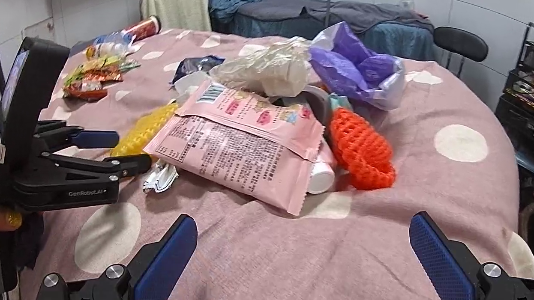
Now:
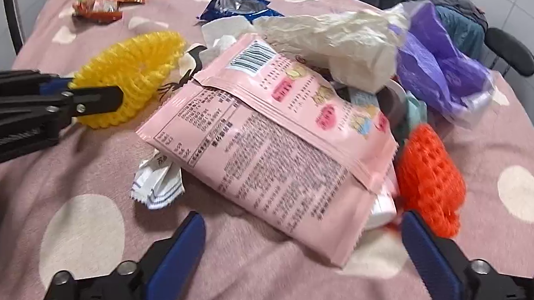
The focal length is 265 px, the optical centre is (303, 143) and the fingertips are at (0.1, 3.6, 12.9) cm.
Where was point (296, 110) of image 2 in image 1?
[242, 117]
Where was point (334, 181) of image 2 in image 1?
[275, 154]
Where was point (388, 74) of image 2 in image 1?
[304, 81]
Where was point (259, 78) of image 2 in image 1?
[216, 104]
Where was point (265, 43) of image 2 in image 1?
[218, 84]
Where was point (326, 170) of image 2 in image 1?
[268, 148]
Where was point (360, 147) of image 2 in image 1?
[290, 130]
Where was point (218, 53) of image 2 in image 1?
[188, 96]
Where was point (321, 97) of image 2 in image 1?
[259, 107]
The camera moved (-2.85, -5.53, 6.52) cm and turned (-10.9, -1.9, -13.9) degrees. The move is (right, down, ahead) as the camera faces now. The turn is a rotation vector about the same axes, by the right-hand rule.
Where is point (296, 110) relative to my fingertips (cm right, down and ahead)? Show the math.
In image 1: (242, 117)
Lens distortion: small
With the camera's turn undone = (242, 117) rotated by (10.9, 1.9, 13.9) degrees = (263, 52)
Shift in y = 52 - 110 = -58 px
Pixels from centre = 52 - 143 = -91 px
Depth = (focal length × move down - pixels from centre × move ahead) / shift = (265 × (-5.53) - (-91) × 6.52) / (-58) = (-1465.45 - (-593.32)) / (-58) = -872.13 / (-58) = 15.0 cm
Right of the camera = (x - centre x) × depth / focal length = (296 - 303) × 15.0 / 265 = -0.4 cm
Down from the camera = (y - centre y) × depth / focal length = (110 - 143) × 15.0 / 265 = -1.9 cm
Offset = (right, down, depth) - fingertips = (-0.4, -1.9, 15.0) - (0.1, 3.6, 12.9) = (-0.5, -5.5, 2.1) cm
Would closing now pinch that exact spot? no
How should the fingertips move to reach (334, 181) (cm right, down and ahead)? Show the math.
In image 1: (275, 154)
Lens distortion: small
With the camera's turn undone = (275, 154) rotated by (10.9, 1.9, 13.9) degrees = (288, 98)
Shift in y = 98 - 181 = -83 px
Pixels from centre = 98 - 143 = -45 px
Depth = (focal length × move down - pixels from centre × move ahead) / shift = (265 × (-5.53) - (-45) × 6.52) / (-83) = (-1465.45 - (-293.4)) / (-83) = -1172.05 / (-83) = 14.1 cm
Right of the camera = (x - centre x) × depth / focal length = (334 - 303) × 14.1 / 265 = 1.6 cm
Down from the camera = (y - centre y) × depth / focal length = (181 - 143) × 14.1 / 265 = 2.0 cm
Offset = (right, down, depth) - fingertips = (1.6, 2.0, 14.1) - (0.1, 3.6, 12.9) = (1.5, -1.6, 1.2) cm
Would closing now pinch that exact spot? no
